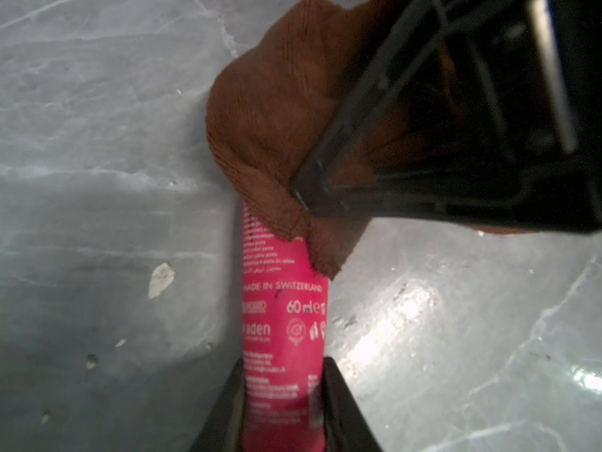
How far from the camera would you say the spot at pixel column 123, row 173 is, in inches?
around 4.1in
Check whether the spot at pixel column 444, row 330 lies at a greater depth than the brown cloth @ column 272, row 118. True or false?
true
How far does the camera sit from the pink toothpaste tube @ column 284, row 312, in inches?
around 3.4in
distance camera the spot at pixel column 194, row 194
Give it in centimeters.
around 10.7cm
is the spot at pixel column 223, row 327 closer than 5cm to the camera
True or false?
false
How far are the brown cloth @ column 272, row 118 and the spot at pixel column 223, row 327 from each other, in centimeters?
around 7.7cm
